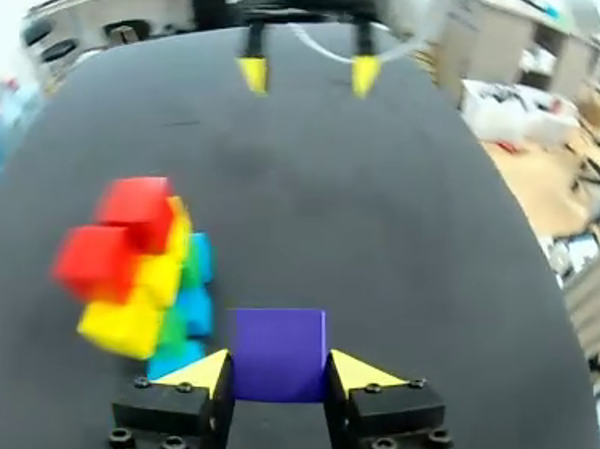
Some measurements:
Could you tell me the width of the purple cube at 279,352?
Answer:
approx. 3.0 centimeters
